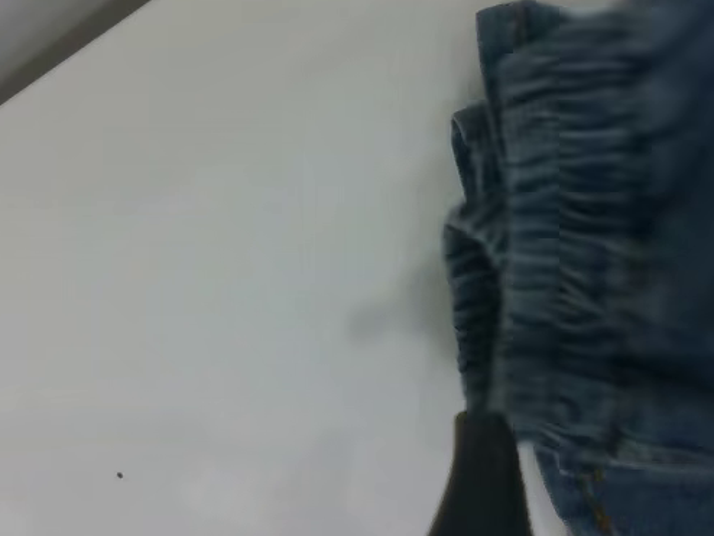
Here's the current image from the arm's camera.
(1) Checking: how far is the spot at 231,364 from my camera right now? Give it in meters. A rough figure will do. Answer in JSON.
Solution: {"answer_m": 0.33}
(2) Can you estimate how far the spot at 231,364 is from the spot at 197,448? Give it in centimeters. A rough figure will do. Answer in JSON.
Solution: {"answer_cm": 3}
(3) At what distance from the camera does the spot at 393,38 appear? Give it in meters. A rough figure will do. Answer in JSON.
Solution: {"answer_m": 0.32}
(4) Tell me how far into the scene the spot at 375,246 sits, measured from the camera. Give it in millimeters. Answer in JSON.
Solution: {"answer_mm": 316}
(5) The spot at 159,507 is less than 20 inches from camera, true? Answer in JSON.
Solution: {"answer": true}
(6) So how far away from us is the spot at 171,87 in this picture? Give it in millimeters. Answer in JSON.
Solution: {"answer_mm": 343}
